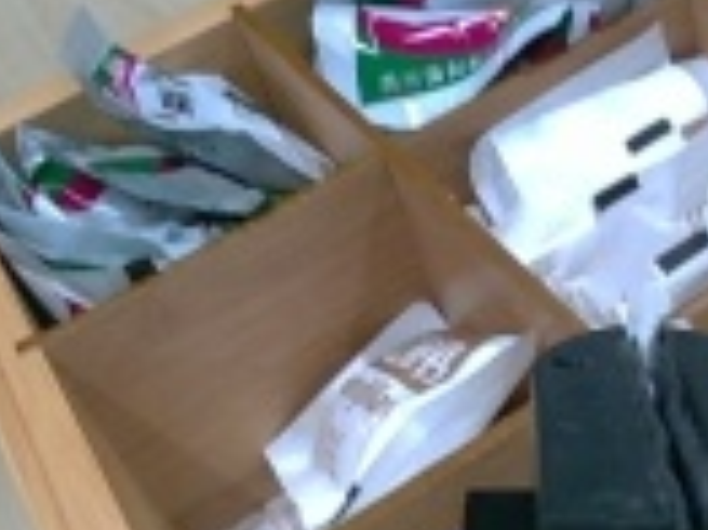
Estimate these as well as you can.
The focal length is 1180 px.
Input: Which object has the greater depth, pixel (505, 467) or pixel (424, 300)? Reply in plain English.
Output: Of pixel (505, 467) and pixel (424, 300), the camera is farther from pixel (424, 300).
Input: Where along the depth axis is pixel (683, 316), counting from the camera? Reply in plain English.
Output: From where the picture was taken, pixel (683, 316) is about 16.5 cm away.
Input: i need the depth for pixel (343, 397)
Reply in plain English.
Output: The camera depth at pixel (343, 397) is 22.0 cm.
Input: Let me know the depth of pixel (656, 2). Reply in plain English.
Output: Along the camera's viewing axis, pixel (656, 2) is 22.5 cm out.
